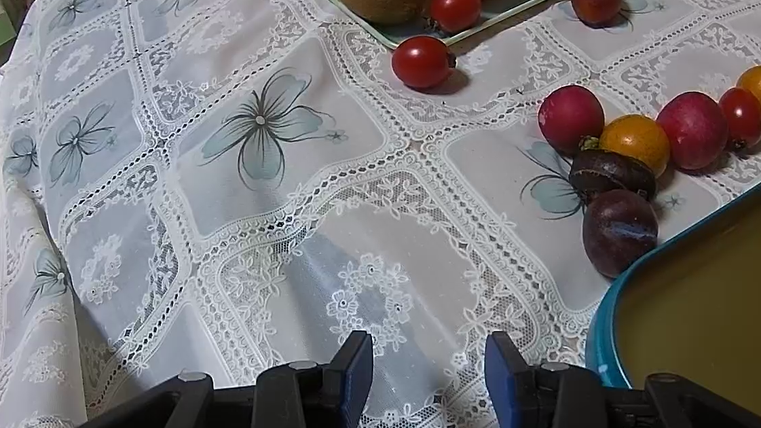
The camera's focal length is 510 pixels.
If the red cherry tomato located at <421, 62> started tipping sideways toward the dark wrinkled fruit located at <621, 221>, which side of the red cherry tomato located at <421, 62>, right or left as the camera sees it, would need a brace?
Right.

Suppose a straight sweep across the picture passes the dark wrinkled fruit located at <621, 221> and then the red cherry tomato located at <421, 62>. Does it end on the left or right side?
Left.

